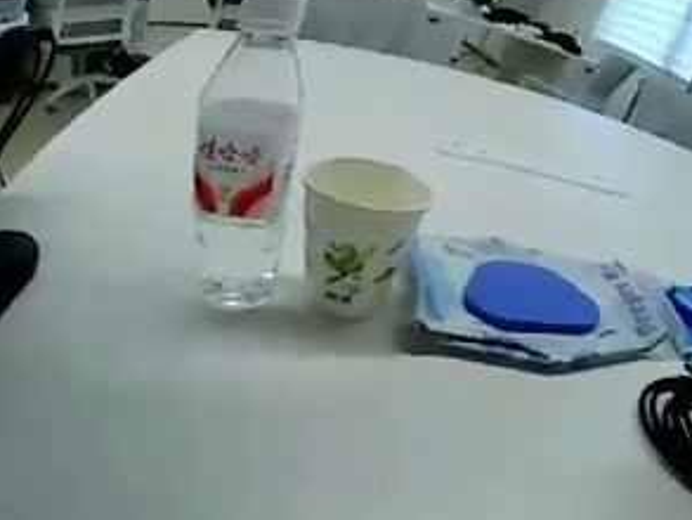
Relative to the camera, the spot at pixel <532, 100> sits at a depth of 1.02 m.
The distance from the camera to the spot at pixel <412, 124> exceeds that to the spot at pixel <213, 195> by 0.41 m.
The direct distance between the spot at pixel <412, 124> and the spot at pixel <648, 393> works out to 0.48 m.
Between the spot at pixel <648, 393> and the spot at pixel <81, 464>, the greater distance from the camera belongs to the spot at pixel <648, 393>.
